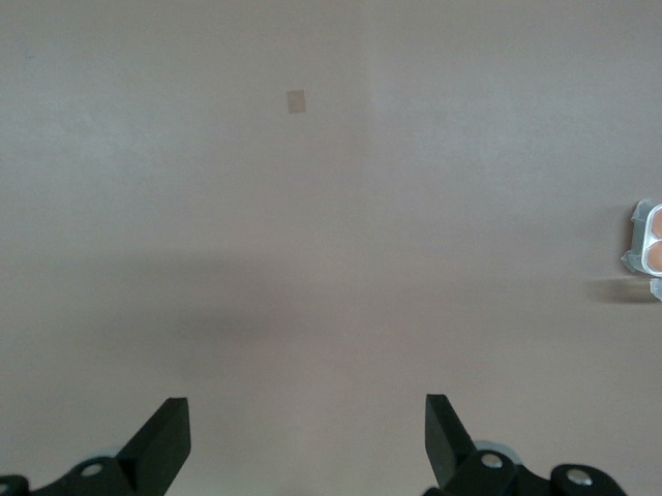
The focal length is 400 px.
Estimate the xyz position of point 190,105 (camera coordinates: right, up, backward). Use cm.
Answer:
(-19.7, 20.1, -54.8)

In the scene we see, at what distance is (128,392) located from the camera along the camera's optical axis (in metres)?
0.613

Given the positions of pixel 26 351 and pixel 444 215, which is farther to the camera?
pixel 26 351

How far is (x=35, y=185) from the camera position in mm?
569

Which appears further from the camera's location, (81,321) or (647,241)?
(81,321)

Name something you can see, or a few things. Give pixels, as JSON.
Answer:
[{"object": "box", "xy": [649, 251]}]

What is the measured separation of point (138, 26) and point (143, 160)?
0.581 ft

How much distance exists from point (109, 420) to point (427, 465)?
19.79 inches

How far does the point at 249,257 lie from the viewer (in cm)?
57.8

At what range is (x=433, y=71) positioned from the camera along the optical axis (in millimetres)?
534

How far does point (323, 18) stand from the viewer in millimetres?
527

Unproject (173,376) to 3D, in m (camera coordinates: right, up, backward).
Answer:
(-0.245, -0.189, -0.608)

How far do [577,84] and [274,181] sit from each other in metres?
0.429

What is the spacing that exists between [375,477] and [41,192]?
65.8 cm

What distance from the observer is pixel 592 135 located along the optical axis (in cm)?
54.2

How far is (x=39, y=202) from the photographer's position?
0.572 m

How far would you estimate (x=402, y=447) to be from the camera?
61.7 centimetres
